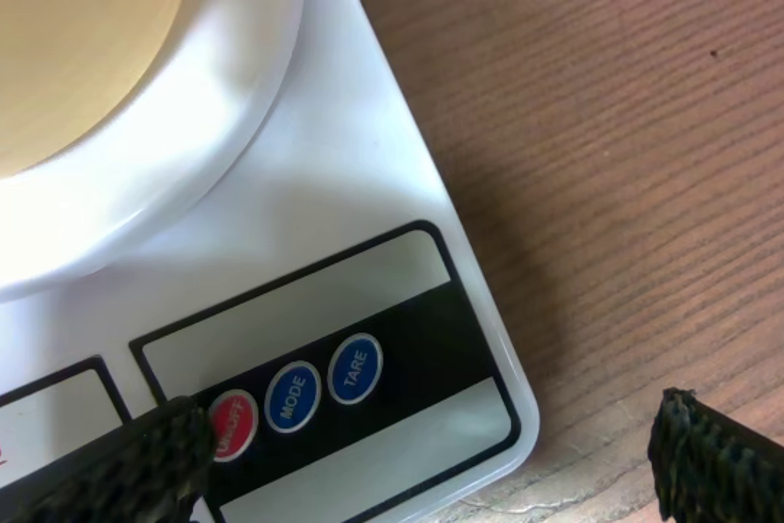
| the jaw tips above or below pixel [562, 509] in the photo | above |
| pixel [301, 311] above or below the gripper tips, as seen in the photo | above |
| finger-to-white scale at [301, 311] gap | 3.6 cm |
